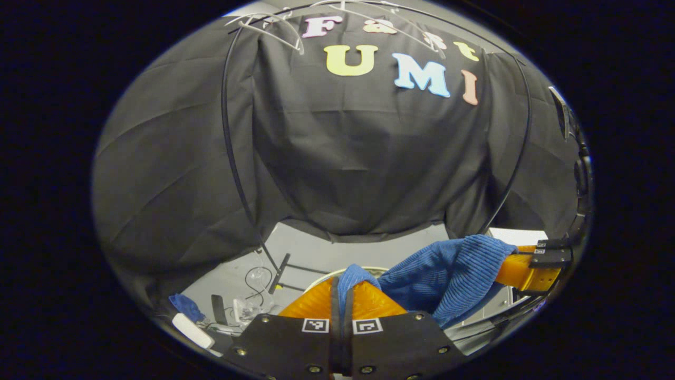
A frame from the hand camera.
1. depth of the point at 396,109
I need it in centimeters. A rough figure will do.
69 cm
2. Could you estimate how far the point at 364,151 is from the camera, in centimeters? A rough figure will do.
82 cm
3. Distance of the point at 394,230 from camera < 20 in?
no
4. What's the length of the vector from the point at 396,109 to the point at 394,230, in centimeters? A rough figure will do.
86 cm
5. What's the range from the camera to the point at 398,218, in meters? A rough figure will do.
1.03 m
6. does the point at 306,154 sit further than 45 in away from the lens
no
